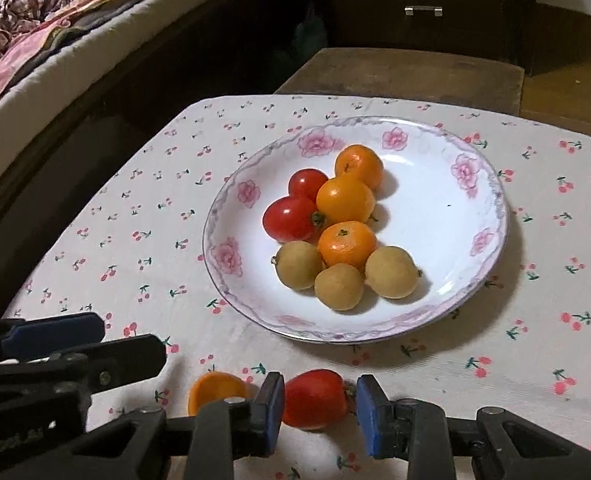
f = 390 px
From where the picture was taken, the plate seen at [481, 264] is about 180 mm away.
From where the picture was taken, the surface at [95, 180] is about 442 mm away.
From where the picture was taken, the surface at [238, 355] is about 220 mm away.
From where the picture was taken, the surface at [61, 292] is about 299 mm away.
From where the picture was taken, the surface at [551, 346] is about 171 mm away.
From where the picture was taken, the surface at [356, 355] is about 202 mm away.
